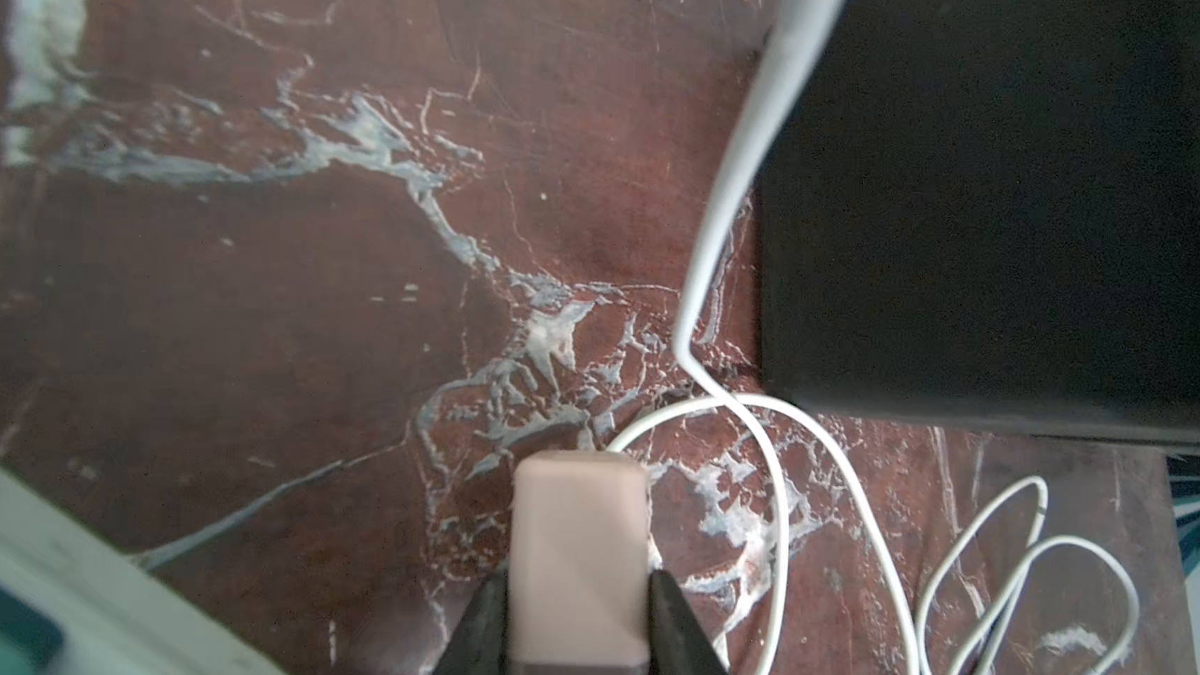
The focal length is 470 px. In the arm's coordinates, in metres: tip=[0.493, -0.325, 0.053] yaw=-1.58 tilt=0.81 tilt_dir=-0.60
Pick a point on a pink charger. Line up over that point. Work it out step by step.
Pink charger: pixel (577, 558)
Where the gripper would land: (574, 589)
Error right in the image ~ -0.005 m
Error up in the image ~ 0.008 m
Image right, in the arm's axes = (cos(yaw), sin(yaw)) = (cos(-1.58), sin(-1.58)) = (-0.009, -1.000)
Image up, in the arm's axes = (-sin(yaw), cos(yaw)) = (1.000, -0.009)
Move = error right * image right + error up * image up = -0.005 * (-0.009, -1.000) + 0.008 * (1.000, -0.009) = (0.008, 0.005) m
Goal = tip + move = (0.493, -0.325) + (0.008, 0.005) = (0.501, -0.320) m
Distance to move = sqrt(0.008**2 + 0.005**2) = 0.009 m
Lined up before moving (within 0.02 m)? 0.009 < 0.02, so yes
